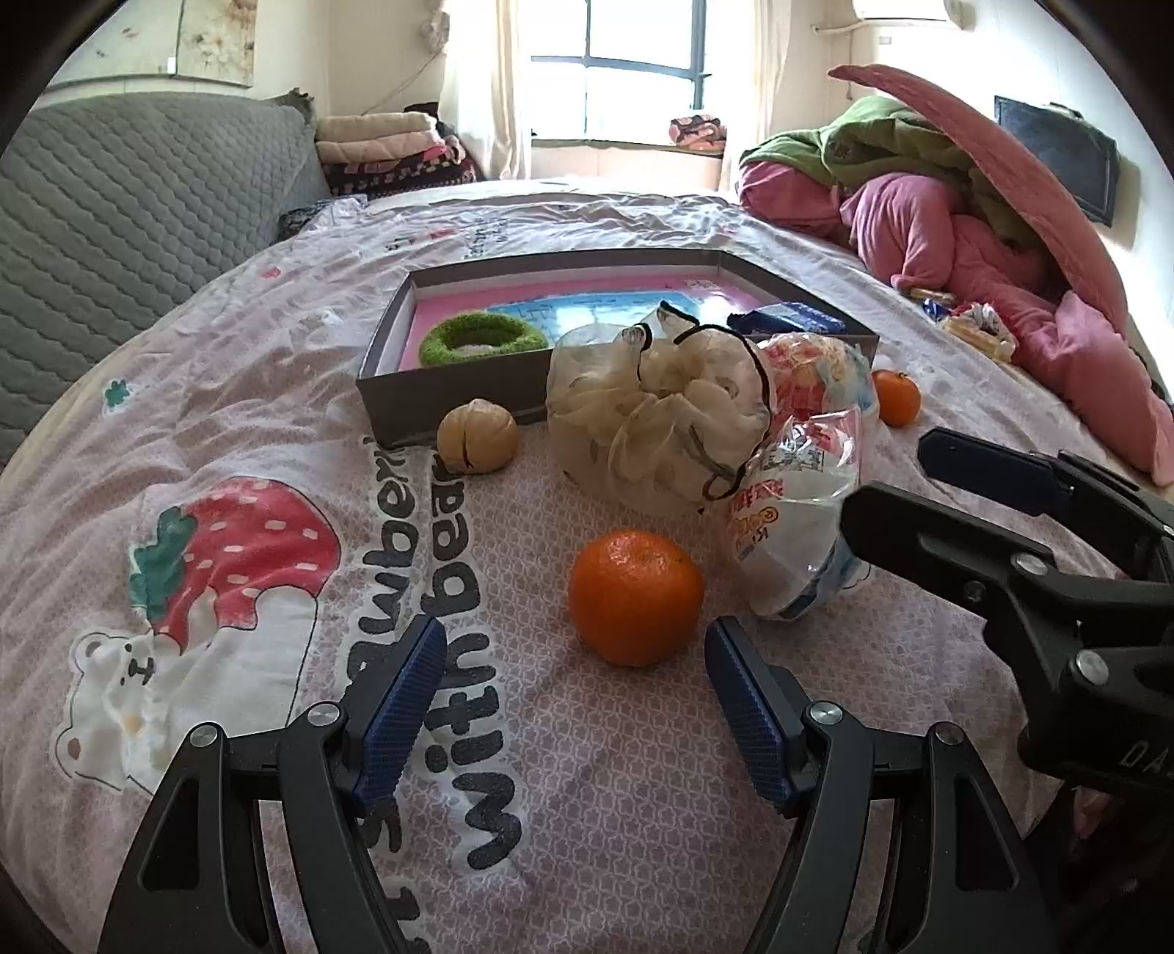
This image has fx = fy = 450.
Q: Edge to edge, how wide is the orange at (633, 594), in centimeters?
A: about 3.7 cm
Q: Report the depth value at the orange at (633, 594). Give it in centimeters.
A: about 11.6 cm
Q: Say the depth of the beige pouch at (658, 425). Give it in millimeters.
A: about 143 mm
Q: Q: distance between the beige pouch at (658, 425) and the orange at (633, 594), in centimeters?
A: about 5.7 cm
